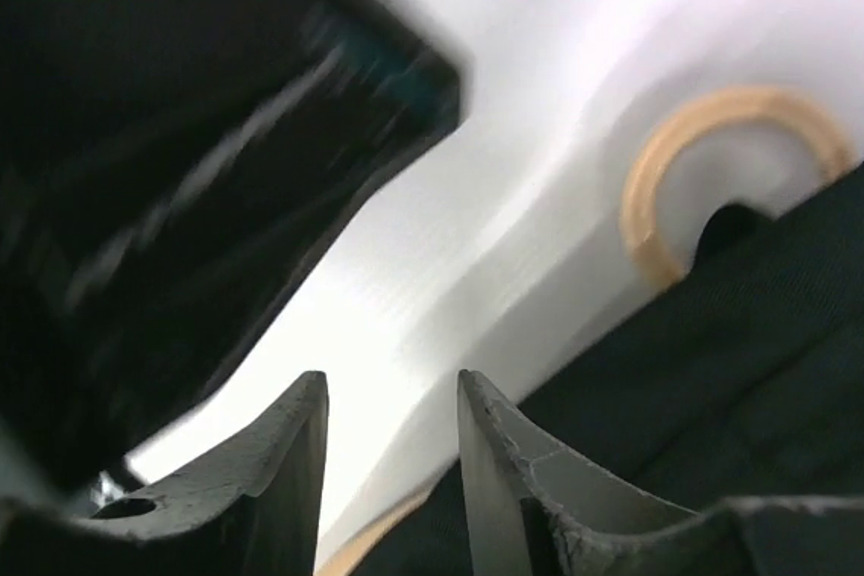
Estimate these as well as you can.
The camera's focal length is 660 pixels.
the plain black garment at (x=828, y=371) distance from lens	16.7 cm
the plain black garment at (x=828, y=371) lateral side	right
